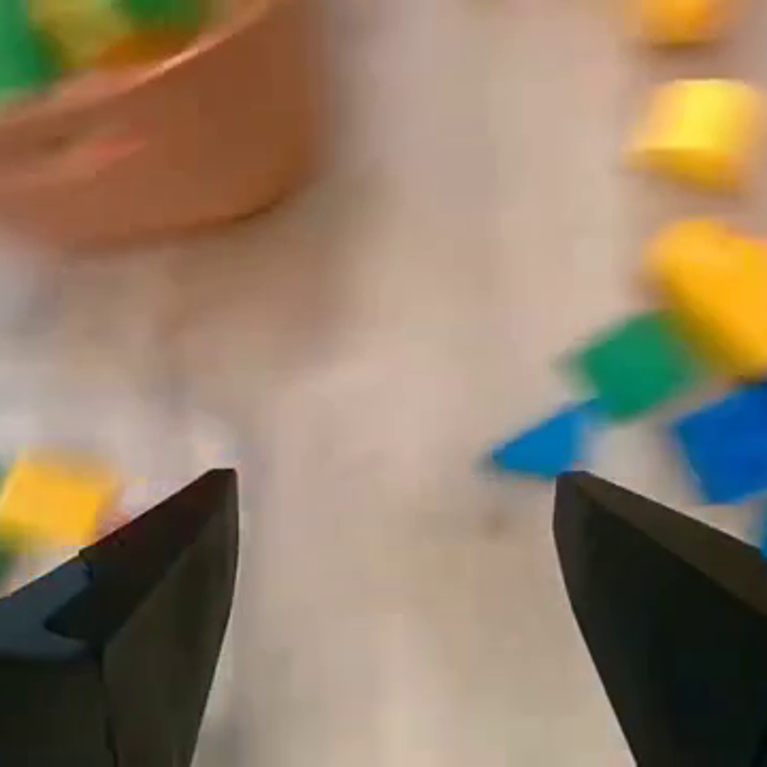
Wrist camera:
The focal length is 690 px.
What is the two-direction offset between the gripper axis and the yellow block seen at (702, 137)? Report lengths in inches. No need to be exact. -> 5 inches right / 2 inches up
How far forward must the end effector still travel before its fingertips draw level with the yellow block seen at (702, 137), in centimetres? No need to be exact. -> About 16 centimetres
